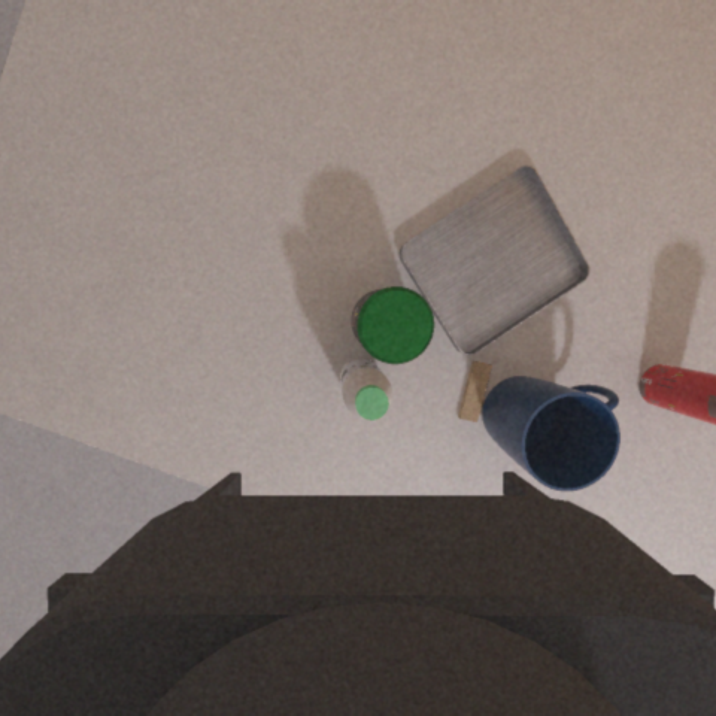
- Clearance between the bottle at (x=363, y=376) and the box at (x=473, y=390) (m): 0.103 metres
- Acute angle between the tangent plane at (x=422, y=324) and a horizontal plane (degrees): 1 deg
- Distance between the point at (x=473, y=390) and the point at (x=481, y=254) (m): 0.161 metres
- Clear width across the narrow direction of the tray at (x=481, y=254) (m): 0.149 metres
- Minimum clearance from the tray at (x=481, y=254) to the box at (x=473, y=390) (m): 0.010 metres
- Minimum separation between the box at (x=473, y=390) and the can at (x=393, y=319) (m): 0.083 metres
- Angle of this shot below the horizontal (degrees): 82 deg
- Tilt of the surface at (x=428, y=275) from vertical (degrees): 90 deg
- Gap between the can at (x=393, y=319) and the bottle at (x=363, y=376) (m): 0.011 metres
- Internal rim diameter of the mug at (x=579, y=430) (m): 0.093 metres
